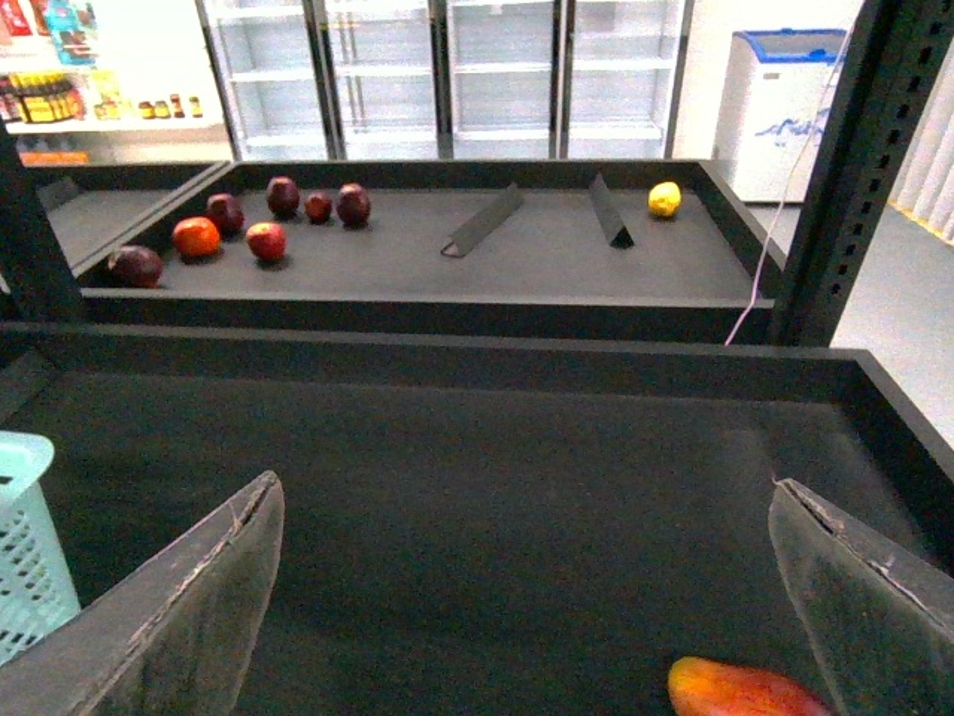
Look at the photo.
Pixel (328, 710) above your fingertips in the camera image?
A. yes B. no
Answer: B
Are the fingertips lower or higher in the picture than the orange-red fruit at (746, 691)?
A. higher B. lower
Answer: A
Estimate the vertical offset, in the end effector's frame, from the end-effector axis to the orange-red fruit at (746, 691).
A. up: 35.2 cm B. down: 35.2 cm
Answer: B
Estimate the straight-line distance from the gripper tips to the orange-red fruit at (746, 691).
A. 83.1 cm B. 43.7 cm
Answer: B
